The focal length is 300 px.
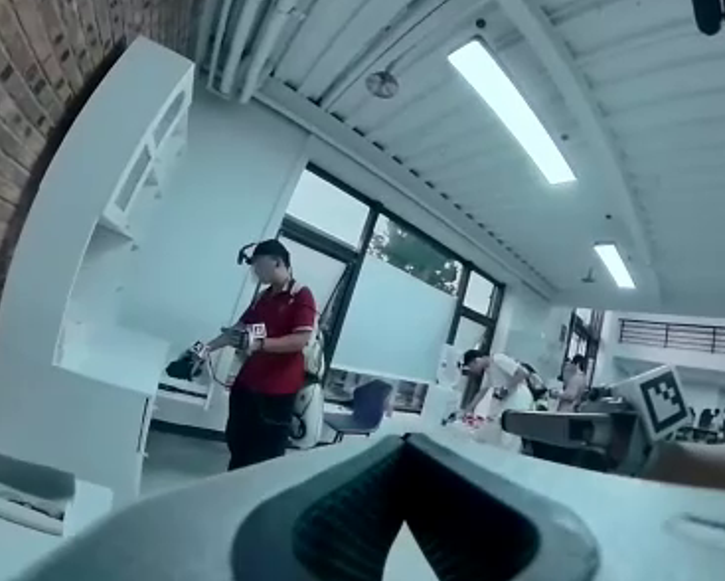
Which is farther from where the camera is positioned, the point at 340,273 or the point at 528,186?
the point at 340,273

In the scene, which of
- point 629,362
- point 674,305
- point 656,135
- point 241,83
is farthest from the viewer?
point 629,362

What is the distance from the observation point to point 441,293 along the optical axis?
3.83m

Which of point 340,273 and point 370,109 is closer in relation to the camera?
point 370,109

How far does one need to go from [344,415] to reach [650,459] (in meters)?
2.64

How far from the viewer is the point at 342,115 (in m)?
2.50

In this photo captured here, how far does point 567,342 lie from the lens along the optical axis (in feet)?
12.55

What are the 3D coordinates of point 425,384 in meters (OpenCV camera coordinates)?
(0.816, 1.248, 3.752)

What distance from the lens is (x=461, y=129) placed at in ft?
7.10

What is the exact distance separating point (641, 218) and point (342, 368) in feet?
10.76

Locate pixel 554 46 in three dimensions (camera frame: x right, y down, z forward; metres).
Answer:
(0.880, -1.201, 1.010)

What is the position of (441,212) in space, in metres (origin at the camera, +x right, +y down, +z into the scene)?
(0.892, -0.904, 3.260)

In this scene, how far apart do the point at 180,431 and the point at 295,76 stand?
2976 millimetres

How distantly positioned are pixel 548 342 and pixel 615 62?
3.97 meters

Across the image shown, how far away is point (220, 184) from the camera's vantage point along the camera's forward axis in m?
2.20

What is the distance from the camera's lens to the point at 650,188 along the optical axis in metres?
1.67

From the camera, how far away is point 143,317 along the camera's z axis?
1.95 metres

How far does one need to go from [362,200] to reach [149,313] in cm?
228.8

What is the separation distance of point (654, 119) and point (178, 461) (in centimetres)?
380.6

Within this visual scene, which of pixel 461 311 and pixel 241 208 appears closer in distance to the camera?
pixel 241 208

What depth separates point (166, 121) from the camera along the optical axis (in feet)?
3.51

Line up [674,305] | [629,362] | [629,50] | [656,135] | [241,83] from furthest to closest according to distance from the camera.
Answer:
[629,362] > [674,305] > [241,83] > [656,135] > [629,50]

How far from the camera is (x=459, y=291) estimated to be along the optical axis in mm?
3997
